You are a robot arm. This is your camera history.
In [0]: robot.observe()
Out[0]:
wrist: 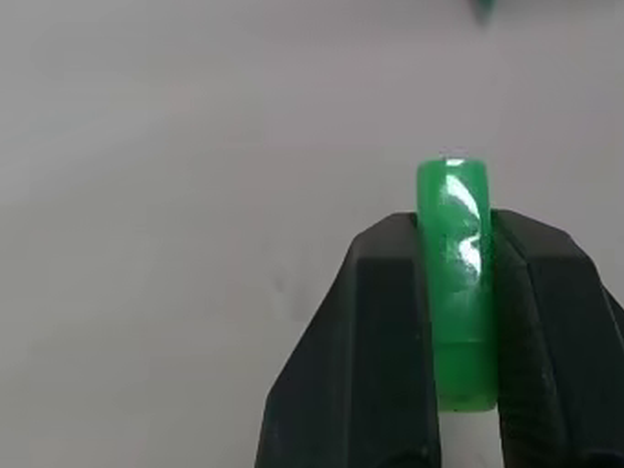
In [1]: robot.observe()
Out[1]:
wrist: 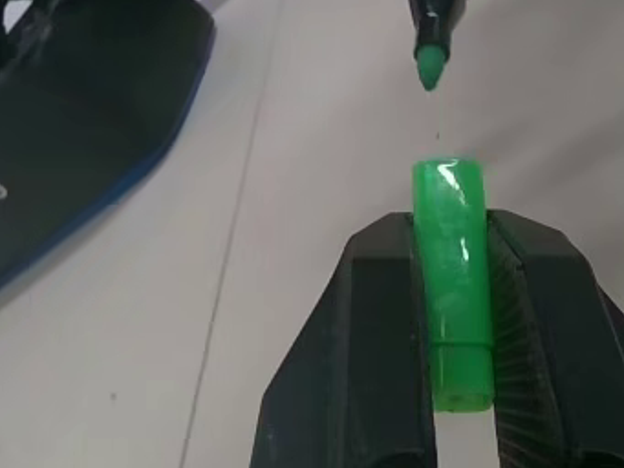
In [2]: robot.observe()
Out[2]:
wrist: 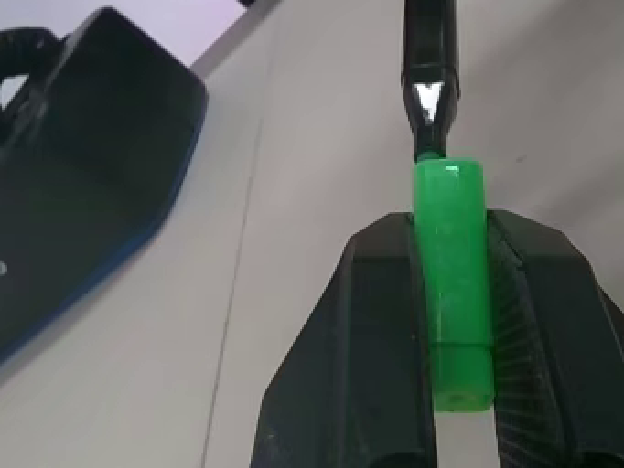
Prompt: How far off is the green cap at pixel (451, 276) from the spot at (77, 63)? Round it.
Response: roughly 49 cm

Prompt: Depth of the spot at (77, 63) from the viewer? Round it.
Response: Depth: 53 cm.

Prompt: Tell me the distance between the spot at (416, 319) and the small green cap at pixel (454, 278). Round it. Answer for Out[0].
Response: Around 2 cm, point to point.

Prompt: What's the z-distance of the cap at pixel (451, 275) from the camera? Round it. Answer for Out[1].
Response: The depth is 9 cm.

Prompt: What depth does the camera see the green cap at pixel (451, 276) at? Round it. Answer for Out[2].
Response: The depth is 9 cm.

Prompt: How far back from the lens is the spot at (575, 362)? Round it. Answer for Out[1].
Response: 7 cm from the camera.

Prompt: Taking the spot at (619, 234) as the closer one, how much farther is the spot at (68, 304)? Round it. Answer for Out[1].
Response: My estimate is 31 cm.

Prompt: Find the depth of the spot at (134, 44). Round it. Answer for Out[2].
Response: Roughly 59 cm.

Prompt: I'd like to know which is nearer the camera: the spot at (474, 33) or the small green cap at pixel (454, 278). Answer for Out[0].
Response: Looks like the small green cap at pixel (454, 278).

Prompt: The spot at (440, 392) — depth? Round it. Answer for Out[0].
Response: It's roughly 9 cm from the lens.

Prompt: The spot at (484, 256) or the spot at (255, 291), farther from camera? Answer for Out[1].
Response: Probably the spot at (255, 291).

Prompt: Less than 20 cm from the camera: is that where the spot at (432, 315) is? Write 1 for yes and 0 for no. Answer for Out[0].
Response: 1

